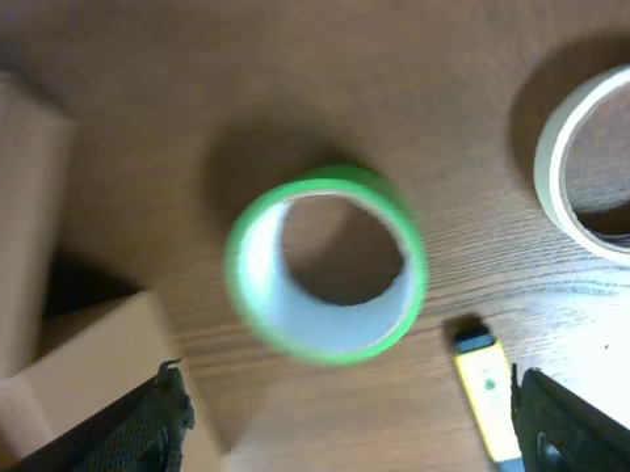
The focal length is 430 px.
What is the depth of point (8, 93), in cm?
23.3
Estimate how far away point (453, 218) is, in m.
0.23
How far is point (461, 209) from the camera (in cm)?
22.6
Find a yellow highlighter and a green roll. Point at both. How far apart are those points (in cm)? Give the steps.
Yellow highlighter: pixel (483, 371), depth ≈ 23.9 cm
Green roll: pixel (328, 333), depth ≈ 22.4 cm
Gap in the image plane ≈ 9.0 cm
Depth gap = 23.9 - 22.4 = 1.5 cm
Straight-line distance = sqrt(gap in the image plane^2 + depth gap^2) = sqrt(9.0^2 + 1.5^2) = 9.1 cm
